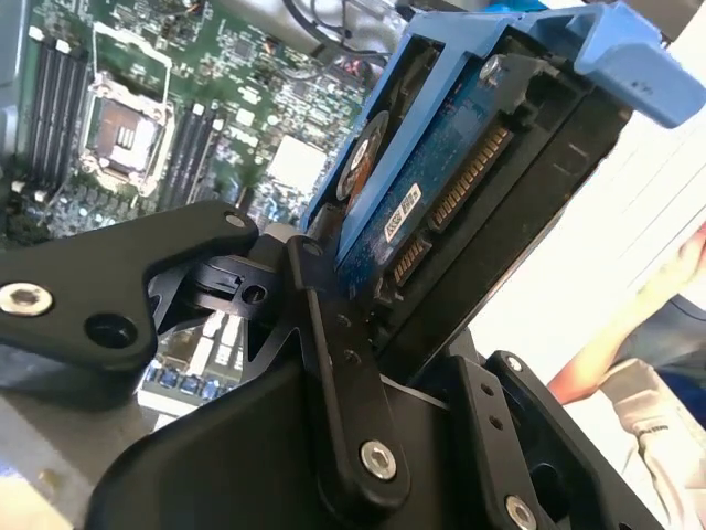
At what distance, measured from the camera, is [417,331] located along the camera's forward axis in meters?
0.104

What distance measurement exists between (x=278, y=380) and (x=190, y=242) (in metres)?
0.035

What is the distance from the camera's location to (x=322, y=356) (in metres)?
0.080

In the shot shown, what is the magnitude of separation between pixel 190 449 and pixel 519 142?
7.9 cm

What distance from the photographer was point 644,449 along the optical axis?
2.621ft

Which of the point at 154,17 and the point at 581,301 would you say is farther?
the point at 581,301

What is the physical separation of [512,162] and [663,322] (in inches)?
42.03

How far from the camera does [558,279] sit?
54.0 centimetres

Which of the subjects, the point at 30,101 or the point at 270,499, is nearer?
the point at 270,499

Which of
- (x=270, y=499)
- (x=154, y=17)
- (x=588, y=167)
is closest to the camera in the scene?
(x=270, y=499)

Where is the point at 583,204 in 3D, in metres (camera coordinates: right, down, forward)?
(0.261, -0.065, 0.488)

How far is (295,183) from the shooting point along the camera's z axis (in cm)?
44.5

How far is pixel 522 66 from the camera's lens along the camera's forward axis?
0.085 meters

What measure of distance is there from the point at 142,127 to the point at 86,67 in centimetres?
6.5

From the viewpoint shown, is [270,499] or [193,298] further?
[193,298]

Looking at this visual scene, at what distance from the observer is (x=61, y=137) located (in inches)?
16.44

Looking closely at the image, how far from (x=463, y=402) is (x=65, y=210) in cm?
49.4

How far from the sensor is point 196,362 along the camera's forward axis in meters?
0.431

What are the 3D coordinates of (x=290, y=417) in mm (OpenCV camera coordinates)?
(-10, 26, 74)

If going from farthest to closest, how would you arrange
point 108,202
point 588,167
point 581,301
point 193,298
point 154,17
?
1. point 581,301
2. point 108,202
3. point 154,17
4. point 193,298
5. point 588,167

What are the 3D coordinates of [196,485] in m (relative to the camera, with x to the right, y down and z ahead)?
(-0.020, 0.029, 0.057)

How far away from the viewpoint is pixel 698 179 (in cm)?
47.3

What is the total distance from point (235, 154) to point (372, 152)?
0.310 m
